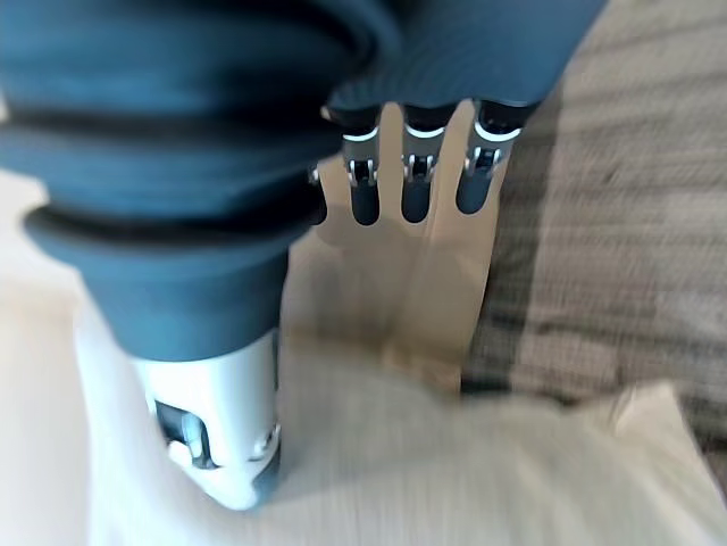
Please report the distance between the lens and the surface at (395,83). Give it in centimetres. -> 7.2 cm
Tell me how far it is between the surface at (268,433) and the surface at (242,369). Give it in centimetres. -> 3.5 cm
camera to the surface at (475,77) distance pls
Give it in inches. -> 2.9 in
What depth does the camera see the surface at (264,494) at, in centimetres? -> 11.3 cm
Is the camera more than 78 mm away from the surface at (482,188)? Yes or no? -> yes
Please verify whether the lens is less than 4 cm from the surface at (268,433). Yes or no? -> no
